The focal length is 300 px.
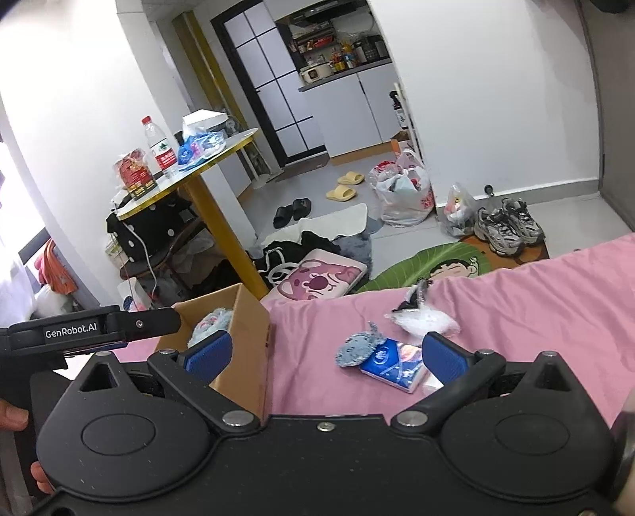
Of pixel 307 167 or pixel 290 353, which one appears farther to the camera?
pixel 307 167

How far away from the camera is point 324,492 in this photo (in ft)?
0.123

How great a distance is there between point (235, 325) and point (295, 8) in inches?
98.70

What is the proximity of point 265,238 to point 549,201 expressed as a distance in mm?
1612

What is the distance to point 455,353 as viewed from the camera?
9.7 centimetres

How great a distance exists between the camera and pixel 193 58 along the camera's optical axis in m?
2.256

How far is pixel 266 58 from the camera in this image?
7.708 feet

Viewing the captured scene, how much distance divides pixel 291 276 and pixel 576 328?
3.373ft

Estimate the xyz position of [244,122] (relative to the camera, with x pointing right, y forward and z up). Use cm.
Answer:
(-85.3, 279.1, 147.4)

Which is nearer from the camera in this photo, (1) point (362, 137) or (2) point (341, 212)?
(2) point (341, 212)

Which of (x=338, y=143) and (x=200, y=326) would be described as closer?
(x=200, y=326)

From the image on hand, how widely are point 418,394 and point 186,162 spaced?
0.774m

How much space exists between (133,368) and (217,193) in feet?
5.433

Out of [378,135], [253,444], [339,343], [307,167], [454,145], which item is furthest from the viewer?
[307,167]

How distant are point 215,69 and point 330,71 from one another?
1305mm

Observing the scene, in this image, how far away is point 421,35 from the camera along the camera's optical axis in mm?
816

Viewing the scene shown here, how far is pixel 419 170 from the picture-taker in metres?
1.252

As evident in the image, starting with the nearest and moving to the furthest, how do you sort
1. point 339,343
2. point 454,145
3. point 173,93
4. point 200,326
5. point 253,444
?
point 253,444 < point 339,343 < point 200,326 < point 454,145 < point 173,93

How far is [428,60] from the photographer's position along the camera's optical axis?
876mm

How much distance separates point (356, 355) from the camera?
329 millimetres

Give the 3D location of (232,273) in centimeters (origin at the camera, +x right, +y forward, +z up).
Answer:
(-42.0, 129.5, -4.9)

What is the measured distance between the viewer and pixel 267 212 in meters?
2.189

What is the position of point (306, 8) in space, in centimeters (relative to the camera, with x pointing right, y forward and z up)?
(-15.7, 171.3, 202.4)
